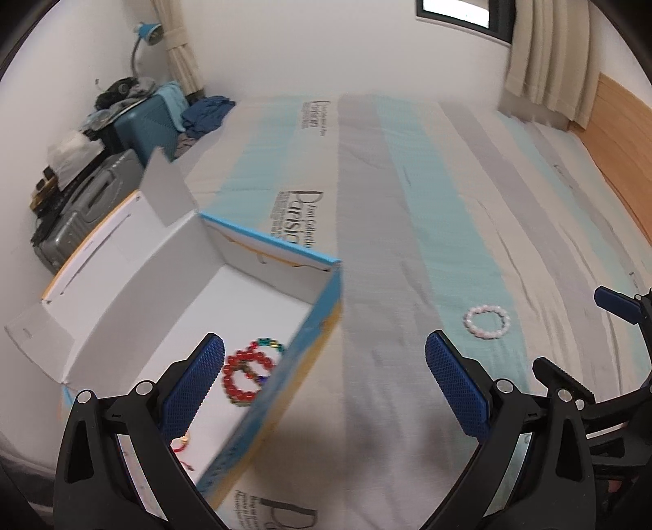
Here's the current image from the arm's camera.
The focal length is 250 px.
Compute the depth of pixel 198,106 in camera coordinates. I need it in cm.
79.6 centimeters

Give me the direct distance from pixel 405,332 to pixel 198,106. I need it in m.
1.105 meters

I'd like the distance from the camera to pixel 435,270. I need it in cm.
38.6 centimeters

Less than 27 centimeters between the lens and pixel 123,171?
no

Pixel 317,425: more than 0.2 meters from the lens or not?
yes

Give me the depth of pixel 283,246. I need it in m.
0.275 meters

